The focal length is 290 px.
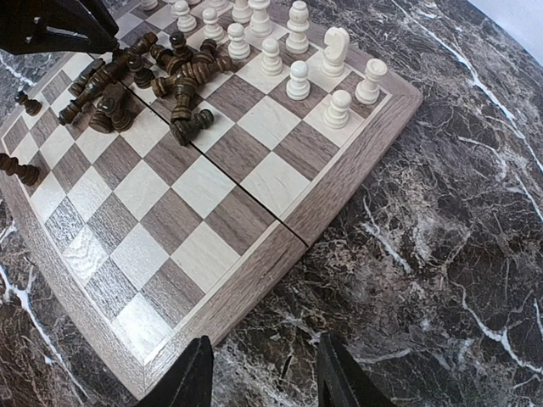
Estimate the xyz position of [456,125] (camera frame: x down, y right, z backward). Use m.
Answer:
(-0.066, 0.163, -0.202)

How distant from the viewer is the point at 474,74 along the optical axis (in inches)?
8.53

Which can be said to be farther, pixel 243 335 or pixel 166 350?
pixel 243 335

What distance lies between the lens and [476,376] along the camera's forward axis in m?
0.151

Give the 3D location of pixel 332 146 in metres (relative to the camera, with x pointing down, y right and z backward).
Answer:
(-0.036, 0.042, -0.175)

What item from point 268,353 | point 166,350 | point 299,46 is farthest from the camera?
point 299,46

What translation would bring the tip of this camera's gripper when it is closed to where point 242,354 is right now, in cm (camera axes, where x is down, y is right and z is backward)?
(4.4, -1.4, -7.5)

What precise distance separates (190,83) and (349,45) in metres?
0.125

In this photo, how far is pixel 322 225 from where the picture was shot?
16.2 cm

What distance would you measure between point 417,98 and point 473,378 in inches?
8.44

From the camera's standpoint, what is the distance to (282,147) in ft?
0.577

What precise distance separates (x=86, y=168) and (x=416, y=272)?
241 mm

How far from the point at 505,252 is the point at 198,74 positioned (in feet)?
0.875

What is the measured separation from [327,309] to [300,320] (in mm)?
18

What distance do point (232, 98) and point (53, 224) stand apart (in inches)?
6.22

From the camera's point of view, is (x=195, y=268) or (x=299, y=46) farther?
(x=299, y=46)

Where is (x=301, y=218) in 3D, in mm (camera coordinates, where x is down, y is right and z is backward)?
(8, 21, -164)

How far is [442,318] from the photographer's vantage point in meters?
0.166

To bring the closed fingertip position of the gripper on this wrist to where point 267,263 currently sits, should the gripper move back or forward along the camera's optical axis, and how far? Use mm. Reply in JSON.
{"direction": "forward", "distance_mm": 65}

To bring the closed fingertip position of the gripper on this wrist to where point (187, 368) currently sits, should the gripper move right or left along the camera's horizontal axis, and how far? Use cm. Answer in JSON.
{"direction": "left", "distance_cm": 2.2}

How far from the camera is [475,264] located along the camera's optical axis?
0.173 metres

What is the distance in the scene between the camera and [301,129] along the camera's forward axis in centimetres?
17.9

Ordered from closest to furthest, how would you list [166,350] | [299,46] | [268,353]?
[166,350], [268,353], [299,46]

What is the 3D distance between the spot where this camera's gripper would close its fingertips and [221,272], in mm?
70

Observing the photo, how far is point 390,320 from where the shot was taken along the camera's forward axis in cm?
16.9

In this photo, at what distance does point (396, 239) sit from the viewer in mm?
183
